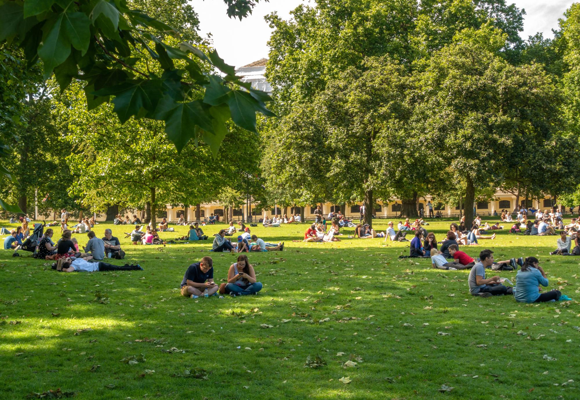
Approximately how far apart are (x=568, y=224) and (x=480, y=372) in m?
40.2

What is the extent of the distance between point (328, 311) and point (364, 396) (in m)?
4.25

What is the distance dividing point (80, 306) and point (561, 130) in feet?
112

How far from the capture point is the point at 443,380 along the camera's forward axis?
5906 mm

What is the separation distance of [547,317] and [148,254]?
15245 millimetres

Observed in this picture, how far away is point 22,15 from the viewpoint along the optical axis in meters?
2.98

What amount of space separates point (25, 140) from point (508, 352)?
1741 inches

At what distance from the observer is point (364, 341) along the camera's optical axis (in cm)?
755

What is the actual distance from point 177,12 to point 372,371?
1487 inches

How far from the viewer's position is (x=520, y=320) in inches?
348

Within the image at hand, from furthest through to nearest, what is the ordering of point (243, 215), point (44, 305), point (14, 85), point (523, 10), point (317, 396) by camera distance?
point (243, 215)
point (523, 10)
point (14, 85)
point (44, 305)
point (317, 396)

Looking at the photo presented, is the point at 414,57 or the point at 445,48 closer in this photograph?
the point at 445,48

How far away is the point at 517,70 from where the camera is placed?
3266cm

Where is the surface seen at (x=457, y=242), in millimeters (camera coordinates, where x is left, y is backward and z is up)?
(-6760, -21359, -1706)

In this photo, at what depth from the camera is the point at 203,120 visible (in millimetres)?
2895

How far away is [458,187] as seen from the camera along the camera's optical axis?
34781 millimetres

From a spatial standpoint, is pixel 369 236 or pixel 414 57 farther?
pixel 414 57

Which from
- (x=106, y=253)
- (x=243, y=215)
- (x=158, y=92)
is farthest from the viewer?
(x=243, y=215)

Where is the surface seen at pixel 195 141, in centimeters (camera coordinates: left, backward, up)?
(58, -326, 36)

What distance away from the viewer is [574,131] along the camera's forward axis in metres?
41.9

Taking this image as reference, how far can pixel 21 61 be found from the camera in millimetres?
10883

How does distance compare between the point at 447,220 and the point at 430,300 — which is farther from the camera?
the point at 447,220

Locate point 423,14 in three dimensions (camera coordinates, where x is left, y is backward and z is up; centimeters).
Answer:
(-1078, -4272, 1504)
